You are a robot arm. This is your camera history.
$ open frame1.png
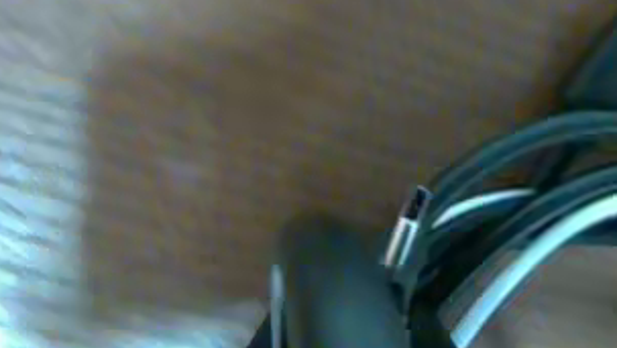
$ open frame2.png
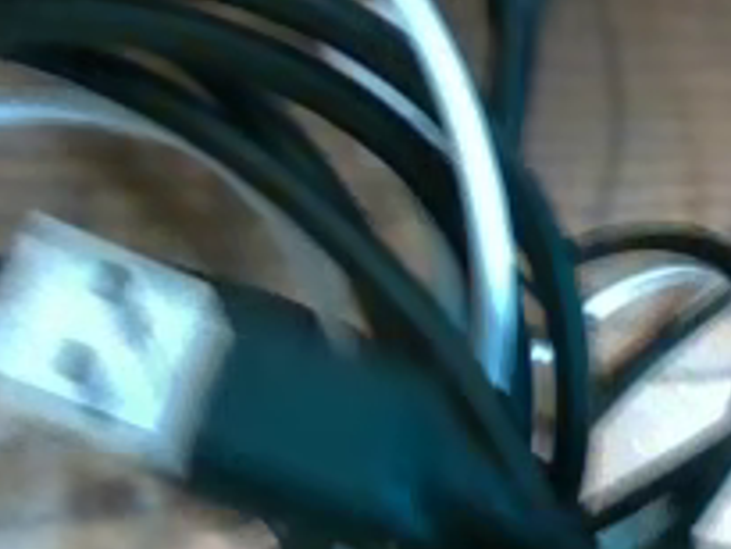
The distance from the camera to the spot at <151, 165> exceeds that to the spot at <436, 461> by 49 millimetres.
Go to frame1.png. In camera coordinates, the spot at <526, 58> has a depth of 107 millimetres.
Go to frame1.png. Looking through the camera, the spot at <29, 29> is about 95 millimetres away.
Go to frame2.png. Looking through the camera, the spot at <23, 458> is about 158 millimetres away.
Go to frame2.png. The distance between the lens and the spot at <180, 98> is 134 millimetres.
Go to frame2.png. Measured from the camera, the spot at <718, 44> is 206 millimetres away.
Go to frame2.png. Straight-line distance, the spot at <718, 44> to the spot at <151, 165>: 107 millimetres.
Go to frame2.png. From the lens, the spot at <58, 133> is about 147 millimetres away.
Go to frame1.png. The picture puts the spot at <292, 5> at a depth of 100 millimetres.
